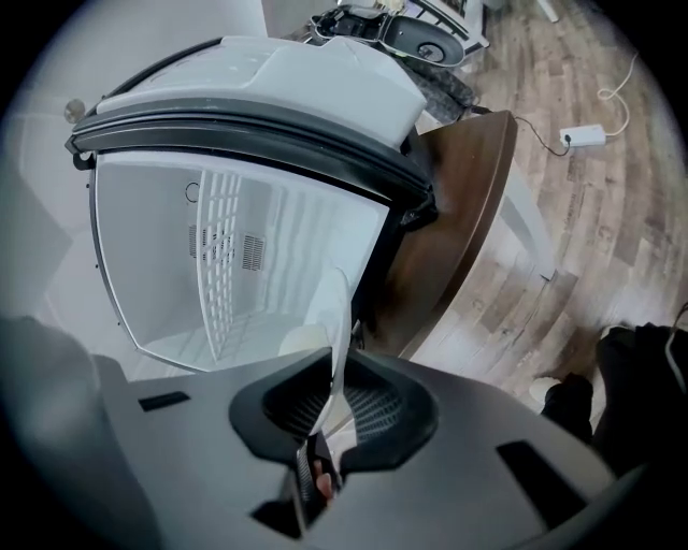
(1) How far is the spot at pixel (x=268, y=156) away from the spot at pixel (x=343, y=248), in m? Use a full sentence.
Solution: The direct distance between the spot at pixel (x=268, y=156) and the spot at pixel (x=343, y=248) works out to 0.182 m.
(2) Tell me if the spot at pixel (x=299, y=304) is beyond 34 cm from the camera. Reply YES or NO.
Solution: YES
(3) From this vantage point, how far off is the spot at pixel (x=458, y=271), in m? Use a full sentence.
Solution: The camera is separated from the spot at pixel (x=458, y=271) by 0.137 m.
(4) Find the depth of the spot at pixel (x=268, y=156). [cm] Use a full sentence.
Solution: Looking through the camera, the spot at pixel (x=268, y=156) is about 10.9 cm away.
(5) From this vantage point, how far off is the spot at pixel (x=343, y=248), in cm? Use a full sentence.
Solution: The camera is separated from the spot at pixel (x=343, y=248) by 27.1 cm.
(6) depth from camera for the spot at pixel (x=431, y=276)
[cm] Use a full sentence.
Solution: Along the camera's viewing axis, the spot at pixel (x=431, y=276) is 16.2 cm out.
